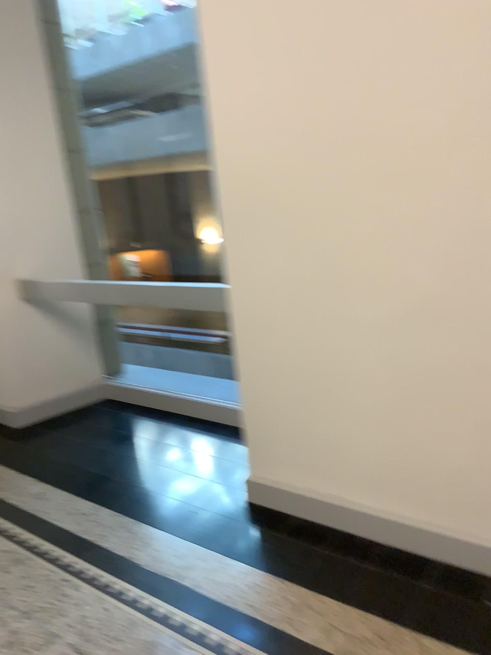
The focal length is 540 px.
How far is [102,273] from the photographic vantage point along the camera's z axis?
158 inches

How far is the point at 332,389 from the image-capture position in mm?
2107

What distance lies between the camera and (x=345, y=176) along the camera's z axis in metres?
1.85

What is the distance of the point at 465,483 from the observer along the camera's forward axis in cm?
188

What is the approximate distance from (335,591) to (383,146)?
5.01 feet

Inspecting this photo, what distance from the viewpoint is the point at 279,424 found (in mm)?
2312

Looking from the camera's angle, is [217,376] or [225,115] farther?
[217,376]

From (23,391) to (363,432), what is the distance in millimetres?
2482

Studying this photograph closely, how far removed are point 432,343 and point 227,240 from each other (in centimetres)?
91

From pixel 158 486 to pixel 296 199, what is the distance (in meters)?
1.57

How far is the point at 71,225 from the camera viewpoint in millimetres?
3672

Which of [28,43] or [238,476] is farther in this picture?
[28,43]

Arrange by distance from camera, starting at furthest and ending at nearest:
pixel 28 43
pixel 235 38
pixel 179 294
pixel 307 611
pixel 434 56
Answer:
pixel 28 43, pixel 179 294, pixel 235 38, pixel 307 611, pixel 434 56

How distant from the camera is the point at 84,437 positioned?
11.0 feet

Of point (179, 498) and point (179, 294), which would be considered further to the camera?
point (179, 294)

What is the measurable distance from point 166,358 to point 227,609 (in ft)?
8.00

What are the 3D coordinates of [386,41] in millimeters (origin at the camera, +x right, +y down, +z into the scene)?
(426, -867, 1655)

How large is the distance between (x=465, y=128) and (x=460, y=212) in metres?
0.24

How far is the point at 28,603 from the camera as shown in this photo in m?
2.01

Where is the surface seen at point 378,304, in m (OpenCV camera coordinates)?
(0.46, -0.07, 1.90)

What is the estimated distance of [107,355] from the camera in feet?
13.0

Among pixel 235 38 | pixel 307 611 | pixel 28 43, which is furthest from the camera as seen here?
pixel 28 43

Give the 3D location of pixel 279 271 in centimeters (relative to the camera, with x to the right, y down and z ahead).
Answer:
(13, -21, 211)
